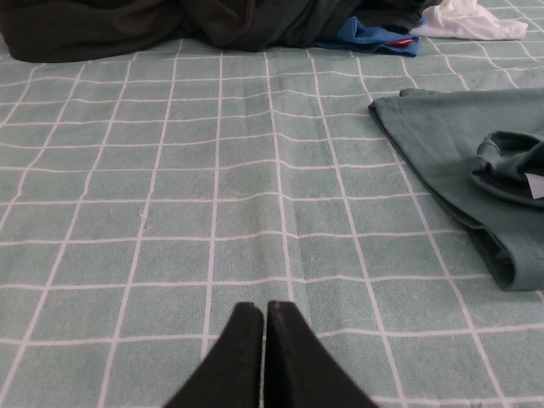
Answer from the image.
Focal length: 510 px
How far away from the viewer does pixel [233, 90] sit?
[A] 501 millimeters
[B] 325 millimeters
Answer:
A
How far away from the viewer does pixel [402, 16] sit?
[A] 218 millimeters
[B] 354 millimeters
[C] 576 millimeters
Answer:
C
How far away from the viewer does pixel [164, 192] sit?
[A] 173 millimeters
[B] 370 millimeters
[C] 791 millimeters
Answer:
B
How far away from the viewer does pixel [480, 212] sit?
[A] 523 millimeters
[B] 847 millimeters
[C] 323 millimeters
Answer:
C
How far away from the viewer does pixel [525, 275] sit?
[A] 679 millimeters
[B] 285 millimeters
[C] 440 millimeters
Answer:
B
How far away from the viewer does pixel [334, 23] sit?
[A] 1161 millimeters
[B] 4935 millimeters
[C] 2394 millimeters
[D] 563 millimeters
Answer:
D
